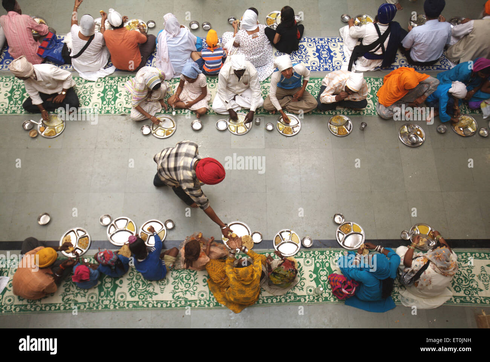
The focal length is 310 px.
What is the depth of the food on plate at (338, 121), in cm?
518.0
